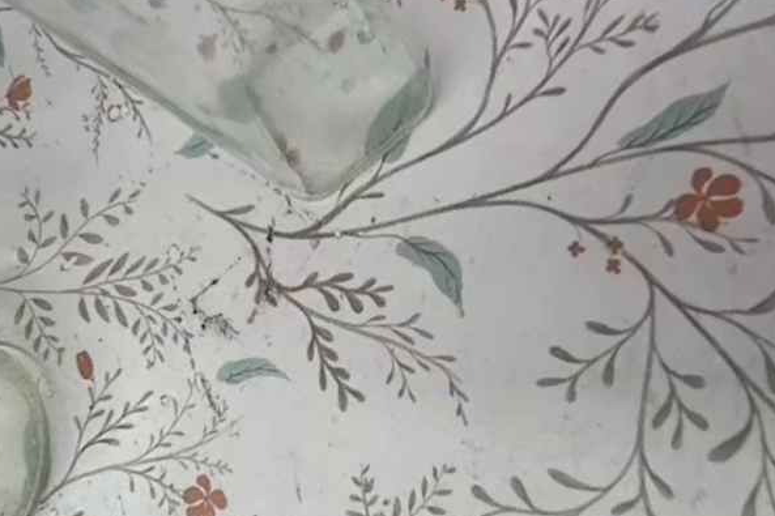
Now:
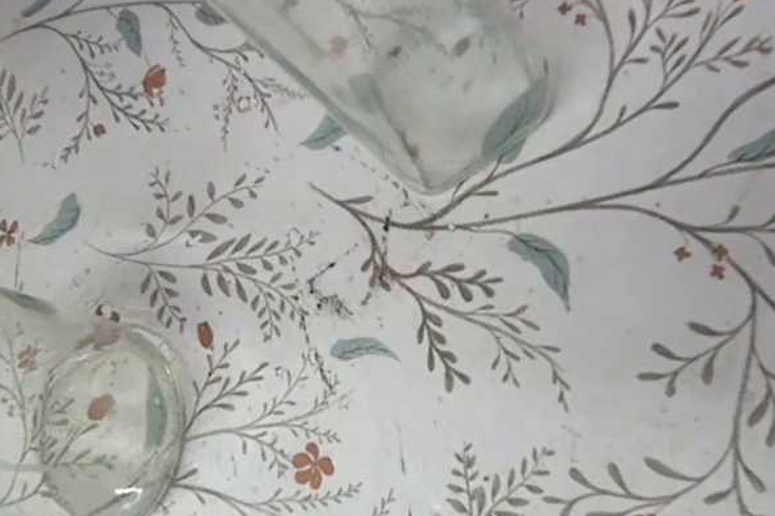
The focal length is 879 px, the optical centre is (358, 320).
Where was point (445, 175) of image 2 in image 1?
[327, 179]
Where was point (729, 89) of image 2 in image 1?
[616, 71]
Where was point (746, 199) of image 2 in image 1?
[639, 186]
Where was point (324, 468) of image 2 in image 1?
[217, 502]
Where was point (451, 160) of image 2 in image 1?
[333, 161]
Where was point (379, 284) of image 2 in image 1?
[265, 299]
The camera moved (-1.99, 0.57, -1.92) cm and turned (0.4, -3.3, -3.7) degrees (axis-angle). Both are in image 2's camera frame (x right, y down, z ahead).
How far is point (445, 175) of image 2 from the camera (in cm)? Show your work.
Same point in image 1: (327, 179)
Lens distortion: small, but non-square pixels can throw off triangulation
Estimated depth ≈ 28.1 cm
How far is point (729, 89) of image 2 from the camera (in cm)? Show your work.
Same point in image 1: (616, 71)
Lens distortion: small, but non-square pixels can throw off triangulation
Estimated depth ≈ 25.9 cm
